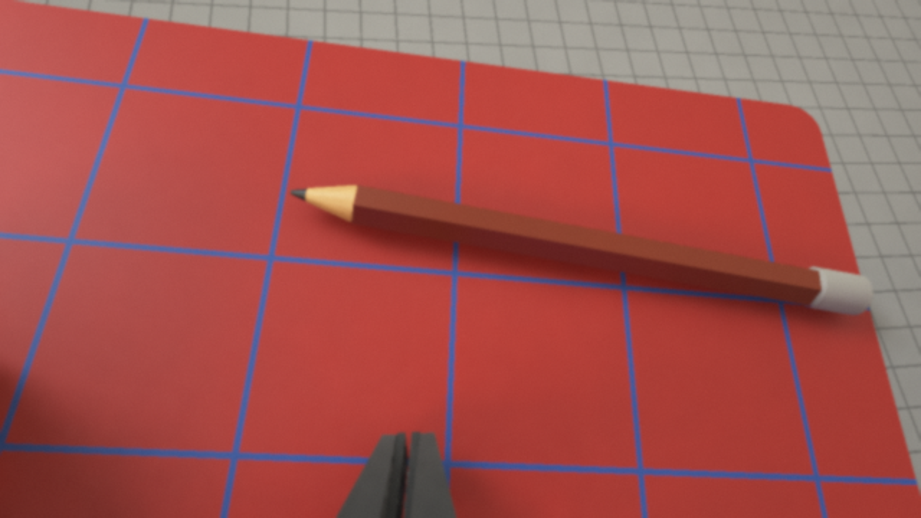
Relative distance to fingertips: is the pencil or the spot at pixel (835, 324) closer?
the pencil

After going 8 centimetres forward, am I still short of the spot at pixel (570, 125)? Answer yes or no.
no

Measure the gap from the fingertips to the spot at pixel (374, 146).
7.3 centimetres

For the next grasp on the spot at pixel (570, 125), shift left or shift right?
right

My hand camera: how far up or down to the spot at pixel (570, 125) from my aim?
5.7 centimetres up

